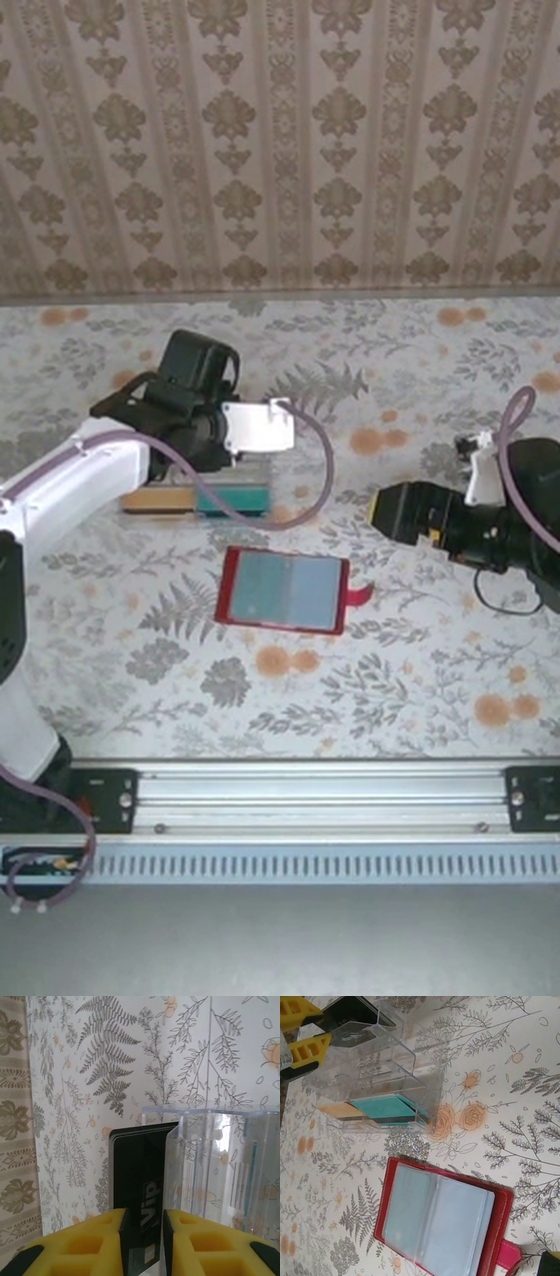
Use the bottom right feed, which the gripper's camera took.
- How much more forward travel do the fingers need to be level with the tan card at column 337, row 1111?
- about 32.8 cm
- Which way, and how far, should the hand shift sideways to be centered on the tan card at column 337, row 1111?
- left by 8.4 cm
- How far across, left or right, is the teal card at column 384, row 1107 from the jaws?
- left by 1.4 cm
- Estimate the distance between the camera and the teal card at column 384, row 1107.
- about 32.0 cm
